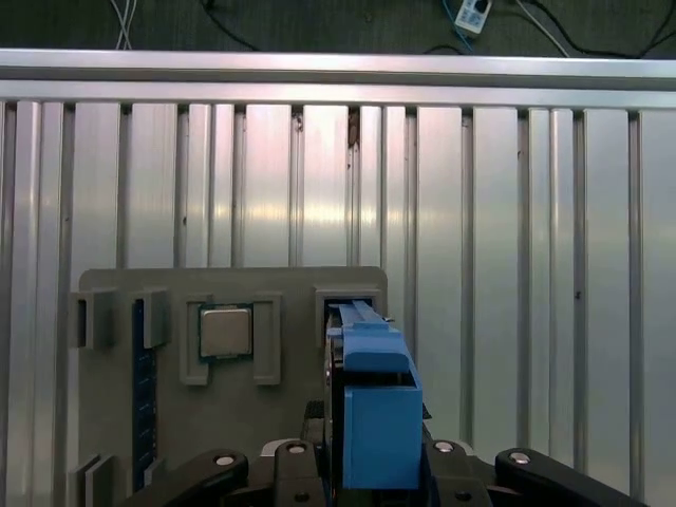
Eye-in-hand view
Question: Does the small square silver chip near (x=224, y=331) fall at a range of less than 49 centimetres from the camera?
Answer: yes

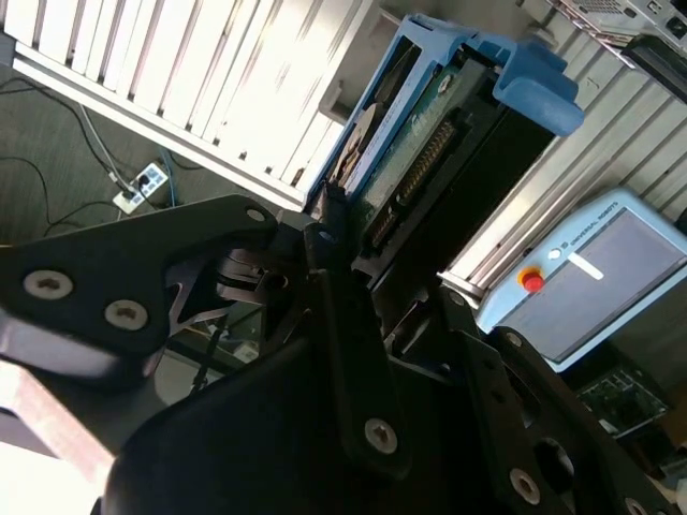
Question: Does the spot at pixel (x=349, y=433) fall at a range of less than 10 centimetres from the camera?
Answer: yes

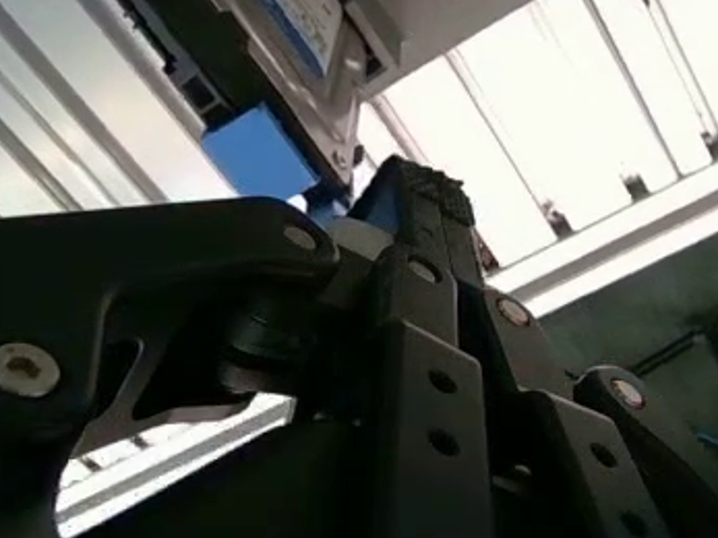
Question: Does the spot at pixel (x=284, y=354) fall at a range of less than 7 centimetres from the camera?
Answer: no

